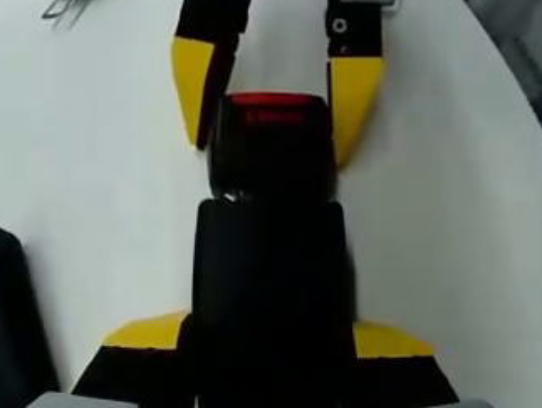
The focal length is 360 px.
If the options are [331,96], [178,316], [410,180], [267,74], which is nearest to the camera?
[178,316]

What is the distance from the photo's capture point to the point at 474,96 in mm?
181

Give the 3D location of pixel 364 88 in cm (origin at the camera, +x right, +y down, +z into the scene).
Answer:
(3.7, -4.4, 12.8)

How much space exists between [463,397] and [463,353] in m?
0.020

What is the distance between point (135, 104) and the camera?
17.0cm

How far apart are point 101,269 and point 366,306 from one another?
0.354 ft

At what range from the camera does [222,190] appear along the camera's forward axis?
135 millimetres

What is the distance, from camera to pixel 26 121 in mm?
164

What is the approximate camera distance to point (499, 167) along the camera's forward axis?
0.161m

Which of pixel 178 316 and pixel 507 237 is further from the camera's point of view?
pixel 507 237

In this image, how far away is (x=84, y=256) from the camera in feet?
0.448

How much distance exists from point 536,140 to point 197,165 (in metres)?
0.196

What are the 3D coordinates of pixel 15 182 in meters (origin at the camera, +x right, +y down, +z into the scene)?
(-0.131, -0.007, 0.149)

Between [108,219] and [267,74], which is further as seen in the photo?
[267,74]

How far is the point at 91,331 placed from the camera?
0.124m

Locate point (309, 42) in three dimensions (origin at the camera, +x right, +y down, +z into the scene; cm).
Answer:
(2.3, -9.4, 19.3)

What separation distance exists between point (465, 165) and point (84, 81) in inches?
8.47

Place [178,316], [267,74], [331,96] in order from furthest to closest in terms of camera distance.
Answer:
[267,74]
[331,96]
[178,316]

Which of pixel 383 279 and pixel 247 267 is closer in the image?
pixel 247 267

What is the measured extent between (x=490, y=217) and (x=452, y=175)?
0.096ft

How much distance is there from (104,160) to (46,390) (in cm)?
10.9

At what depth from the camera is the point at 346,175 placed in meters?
0.157

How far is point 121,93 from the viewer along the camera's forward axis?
0.570ft
